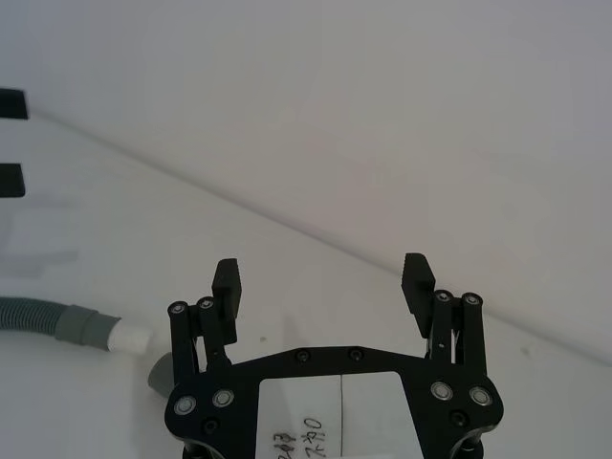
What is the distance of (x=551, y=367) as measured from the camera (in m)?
0.374

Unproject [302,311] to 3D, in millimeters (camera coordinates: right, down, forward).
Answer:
(-5, 81, 373)

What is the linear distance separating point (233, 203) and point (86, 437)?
0.300m

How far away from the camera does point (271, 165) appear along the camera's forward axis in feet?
1.457

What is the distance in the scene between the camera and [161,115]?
44.8 cm

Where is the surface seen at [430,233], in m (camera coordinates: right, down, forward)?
(0.137, 0.005, 0.419)

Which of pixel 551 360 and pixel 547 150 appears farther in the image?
pixel 551 360

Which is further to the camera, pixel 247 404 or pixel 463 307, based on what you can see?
pixel 463 307

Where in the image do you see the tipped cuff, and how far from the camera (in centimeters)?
[84, 327], 27.2 centimeters

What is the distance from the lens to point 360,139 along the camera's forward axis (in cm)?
38.5

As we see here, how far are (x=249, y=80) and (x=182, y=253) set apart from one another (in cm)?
19.6

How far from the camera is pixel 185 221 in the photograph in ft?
1.459

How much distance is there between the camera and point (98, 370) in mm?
286

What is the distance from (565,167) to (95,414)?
0.424 m

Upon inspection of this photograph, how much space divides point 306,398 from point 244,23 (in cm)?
35.3

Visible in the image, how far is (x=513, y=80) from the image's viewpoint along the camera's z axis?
0.994 feet

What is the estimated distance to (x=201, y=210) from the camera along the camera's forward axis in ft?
1.526

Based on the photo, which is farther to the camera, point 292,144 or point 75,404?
point 292,144
